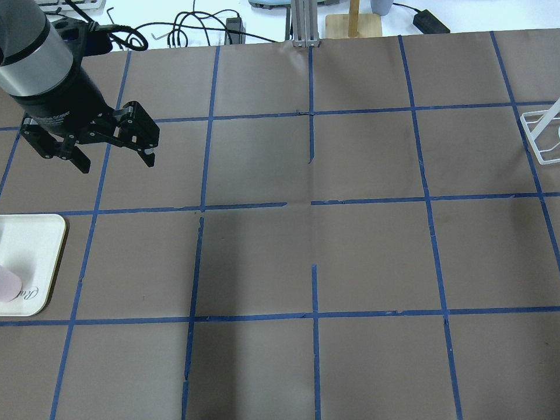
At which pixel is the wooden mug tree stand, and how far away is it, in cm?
(354, 24), 114.1 cm
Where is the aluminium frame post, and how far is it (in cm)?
(304, 13), 97.3 cm
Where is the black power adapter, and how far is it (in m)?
(427, 23), 1.156 m
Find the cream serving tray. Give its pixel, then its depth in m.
(32, 244), 0.875 m
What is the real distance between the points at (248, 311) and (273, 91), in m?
0.542
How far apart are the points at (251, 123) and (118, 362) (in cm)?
58.4
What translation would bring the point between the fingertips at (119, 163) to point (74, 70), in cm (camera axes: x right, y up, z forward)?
2.3, 7.7, -15.0
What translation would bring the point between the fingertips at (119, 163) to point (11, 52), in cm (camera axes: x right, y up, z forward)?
0.2, 7.3, -21.0
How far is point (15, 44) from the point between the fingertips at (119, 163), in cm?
22.7
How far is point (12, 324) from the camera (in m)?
0.807
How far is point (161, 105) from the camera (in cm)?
102.2
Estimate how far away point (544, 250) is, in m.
0.813
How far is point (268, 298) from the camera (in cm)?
80.2
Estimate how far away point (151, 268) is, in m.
0.839
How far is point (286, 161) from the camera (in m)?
0.931
